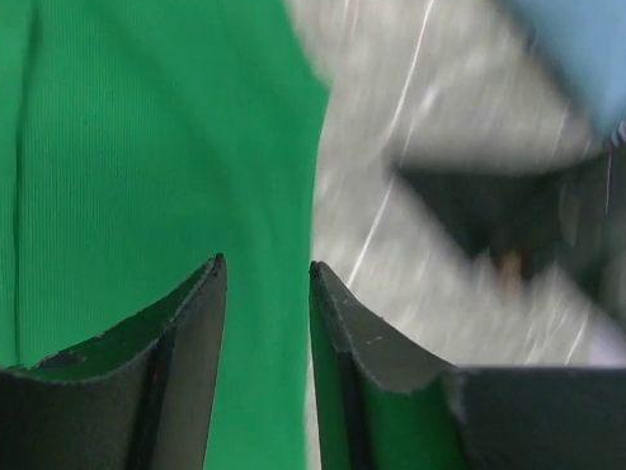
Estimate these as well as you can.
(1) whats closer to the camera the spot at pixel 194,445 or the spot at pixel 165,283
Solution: The spot at pixel 194,445
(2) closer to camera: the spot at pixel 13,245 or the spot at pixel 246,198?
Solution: The spot at pixel 13,245
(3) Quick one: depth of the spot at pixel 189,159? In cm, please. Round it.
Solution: 27 centimeters
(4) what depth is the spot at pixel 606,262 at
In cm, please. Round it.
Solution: 22 centimeters
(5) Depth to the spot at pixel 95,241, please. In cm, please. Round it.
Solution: 25 centimeters
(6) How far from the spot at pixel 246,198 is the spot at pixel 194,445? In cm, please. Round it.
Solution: 20 centimeters
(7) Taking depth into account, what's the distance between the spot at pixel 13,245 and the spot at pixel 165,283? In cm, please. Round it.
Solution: 8 centimeters
